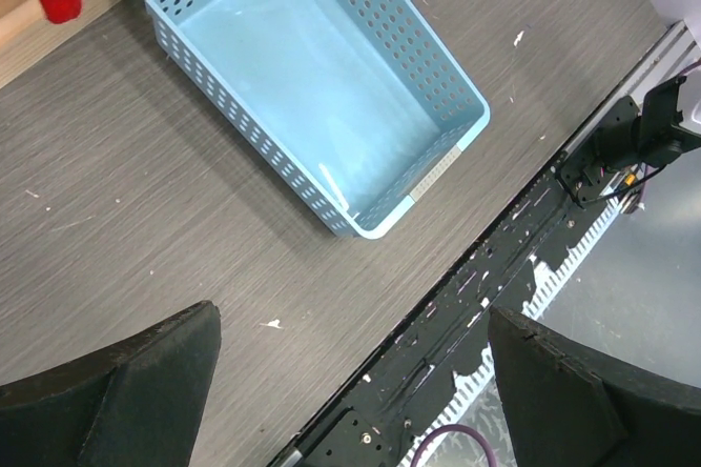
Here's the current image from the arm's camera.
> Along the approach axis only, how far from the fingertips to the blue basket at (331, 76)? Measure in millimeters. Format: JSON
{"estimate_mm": 397}
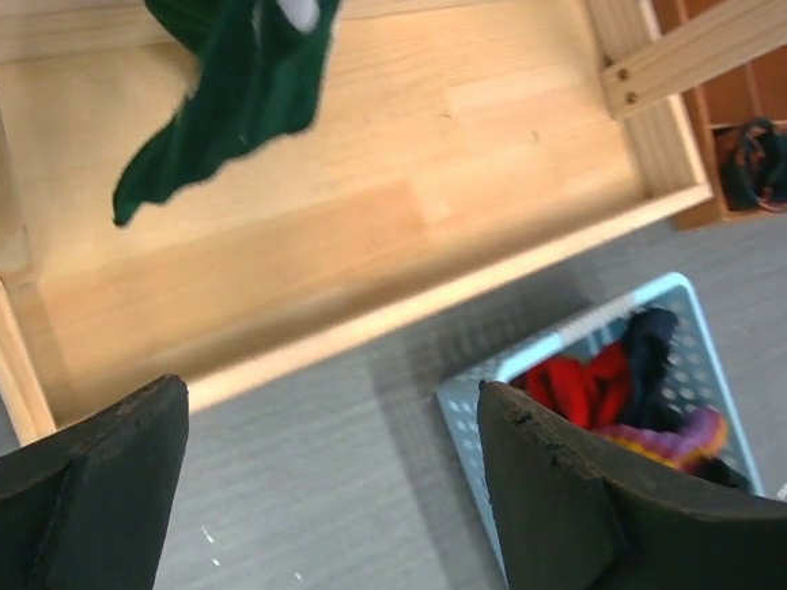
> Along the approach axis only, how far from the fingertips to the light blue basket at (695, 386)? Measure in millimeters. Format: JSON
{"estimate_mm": 176}
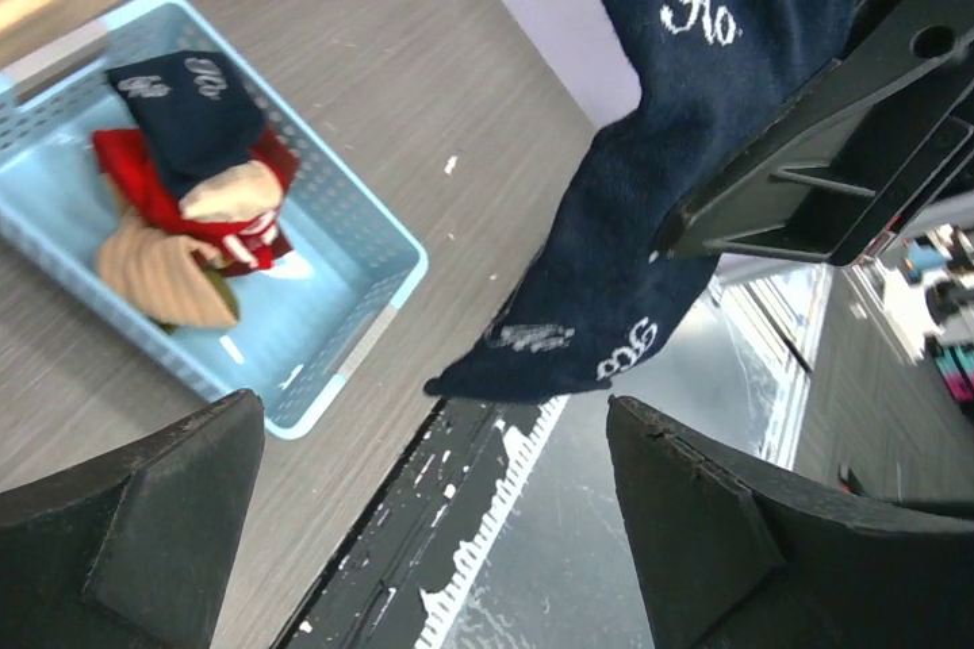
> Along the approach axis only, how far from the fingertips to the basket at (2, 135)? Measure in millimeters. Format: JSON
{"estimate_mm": 265}
